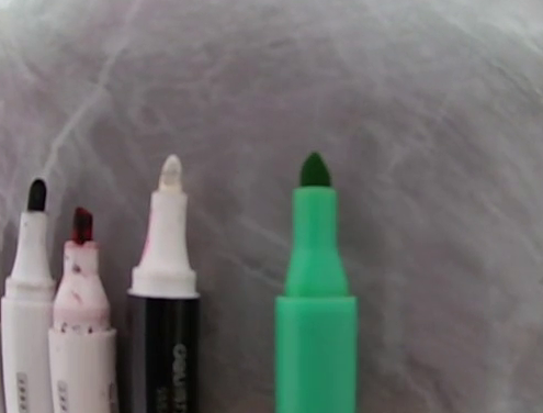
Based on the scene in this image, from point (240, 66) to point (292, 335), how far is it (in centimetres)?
5.8

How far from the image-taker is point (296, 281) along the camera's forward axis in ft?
0.265

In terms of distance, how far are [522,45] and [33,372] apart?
13.3 cm

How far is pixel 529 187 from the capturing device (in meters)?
0.087

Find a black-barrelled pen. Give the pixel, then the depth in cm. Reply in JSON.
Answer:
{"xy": [165, 377], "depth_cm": 8.1}

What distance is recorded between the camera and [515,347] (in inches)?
3.31

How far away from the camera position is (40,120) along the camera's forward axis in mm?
105

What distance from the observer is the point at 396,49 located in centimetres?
9.5

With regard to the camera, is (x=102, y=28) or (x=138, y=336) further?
(x=102, y=28)

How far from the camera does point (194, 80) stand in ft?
0.328

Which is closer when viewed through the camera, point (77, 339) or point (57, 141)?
point (77, 339)

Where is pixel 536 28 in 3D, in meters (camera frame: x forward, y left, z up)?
(0.091, -0.062, 0.045)

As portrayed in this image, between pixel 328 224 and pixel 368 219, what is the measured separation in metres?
0.012

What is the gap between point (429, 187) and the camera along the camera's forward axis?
9.0 cm

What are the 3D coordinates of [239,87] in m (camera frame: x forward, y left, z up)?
(0.098, 0.007, 0.026)

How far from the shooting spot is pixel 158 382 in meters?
0.081

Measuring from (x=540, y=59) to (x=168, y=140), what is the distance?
87 mm

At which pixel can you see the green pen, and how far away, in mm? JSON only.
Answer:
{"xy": [315, 355], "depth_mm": 77}
